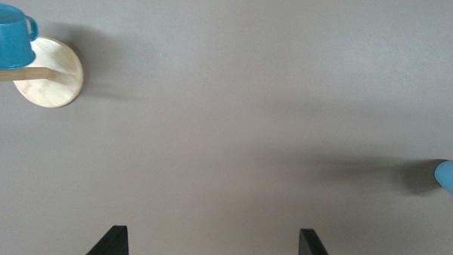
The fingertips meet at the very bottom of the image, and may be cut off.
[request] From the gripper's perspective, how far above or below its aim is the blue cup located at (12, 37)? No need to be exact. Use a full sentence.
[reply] According to the wrist camera, the blue cup located at (12, 37) sits relative to the claw's center line at 18 cm up.
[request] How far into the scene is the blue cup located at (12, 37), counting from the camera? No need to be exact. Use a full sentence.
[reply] From the viewpoint of this photo, the blue cup located at (12, 37) is 40 cm away.
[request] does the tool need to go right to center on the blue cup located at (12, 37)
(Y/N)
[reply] N
